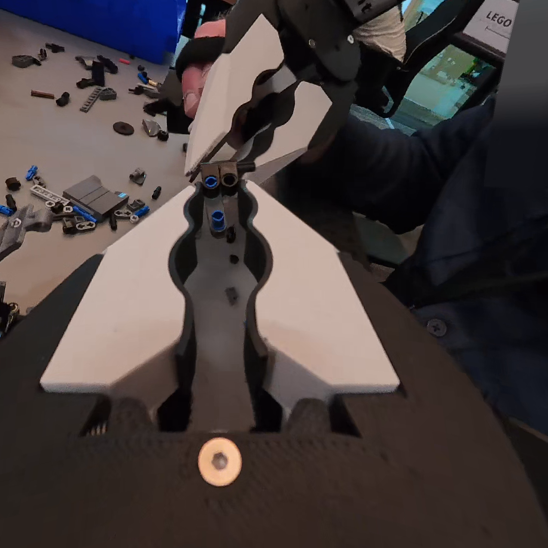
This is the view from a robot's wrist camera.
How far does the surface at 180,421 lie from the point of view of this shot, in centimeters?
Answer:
roughly 21.7 cm
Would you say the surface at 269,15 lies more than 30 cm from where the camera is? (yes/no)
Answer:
no
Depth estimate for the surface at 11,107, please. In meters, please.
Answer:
roughly 0.301 m
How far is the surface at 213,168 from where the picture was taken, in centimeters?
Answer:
roughly 14.0 cm
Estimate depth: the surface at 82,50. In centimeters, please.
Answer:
roughly 43.0 cm
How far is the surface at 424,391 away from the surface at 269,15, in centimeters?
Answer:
roughly 19.7 cm
